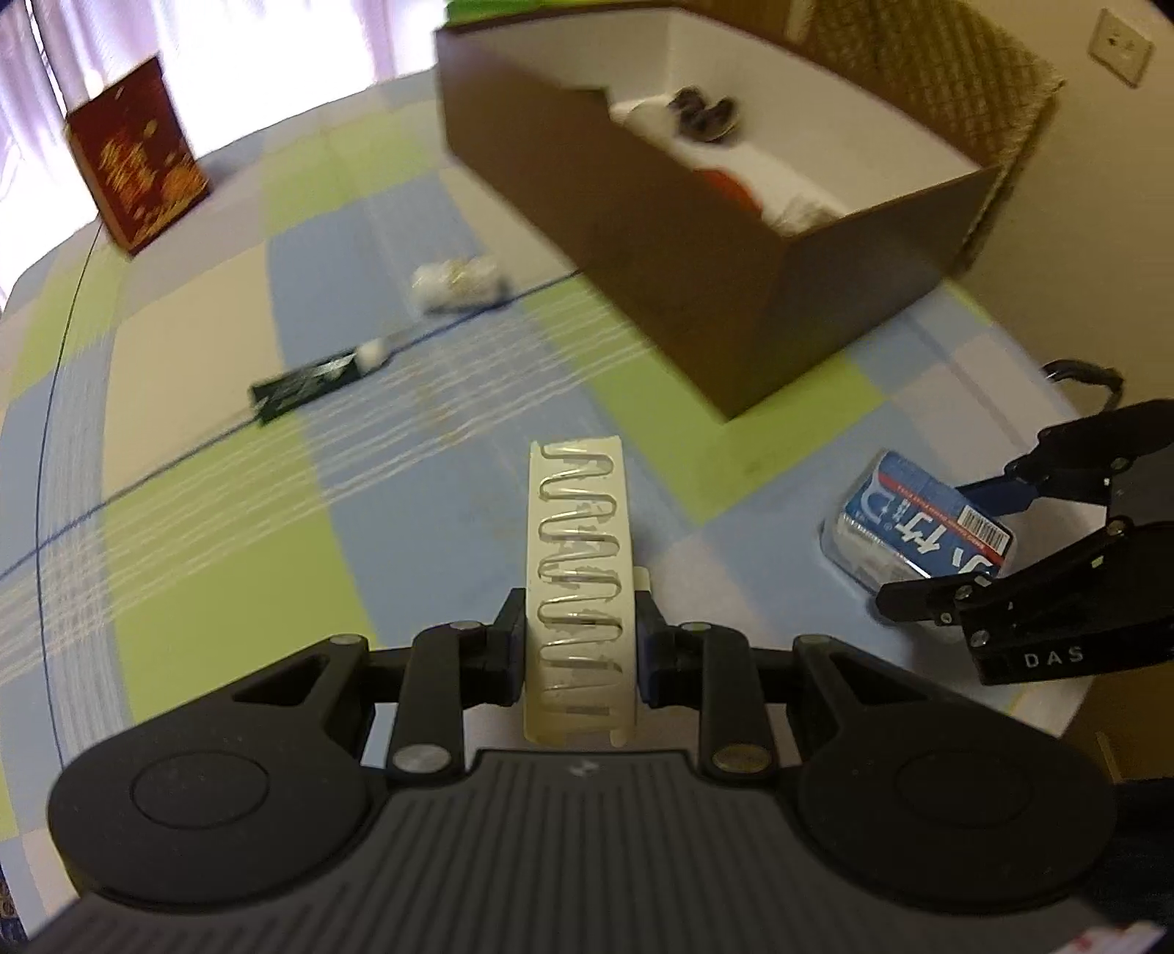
To fit around the white clip, the fingers should spread 27mm.
As for the brown box at (x=748, y=306) and the white clip, the farther away is the brown box.
